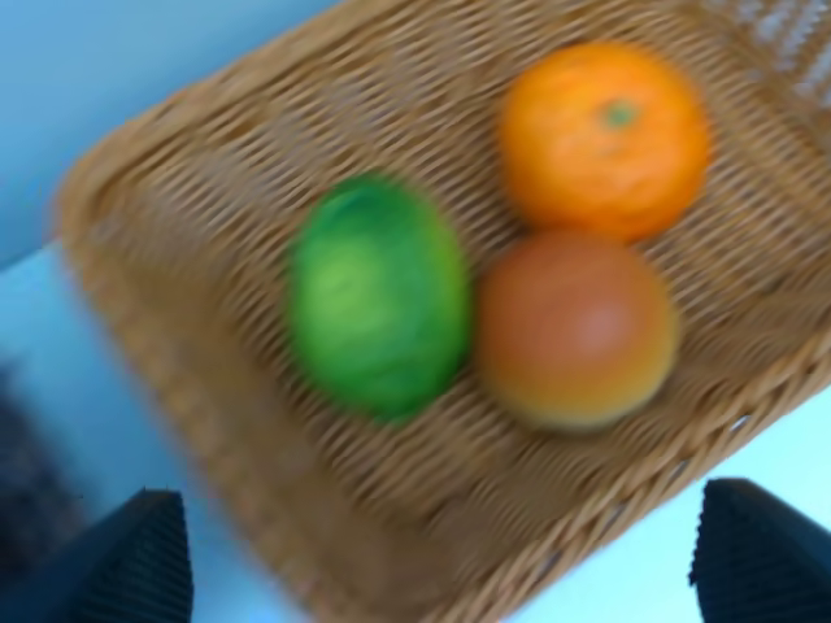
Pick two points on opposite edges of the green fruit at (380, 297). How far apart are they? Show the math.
True span: about 6.0 cm
Endpoints: (288, 297), (468, 297)
Span in the image = 468 - 288 = 180 px
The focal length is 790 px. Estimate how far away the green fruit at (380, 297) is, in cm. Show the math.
Distance = focal length * true span / span in the image = 790 * 6.0 / 180 = 26.3 cm
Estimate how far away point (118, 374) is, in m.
0.30
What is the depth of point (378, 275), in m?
0.25
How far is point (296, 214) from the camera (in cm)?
31.4
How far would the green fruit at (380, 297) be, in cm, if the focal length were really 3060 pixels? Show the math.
Distance = focal length * true span / span in the image = 3060 * 6.0 / 180 = 102.0 cm
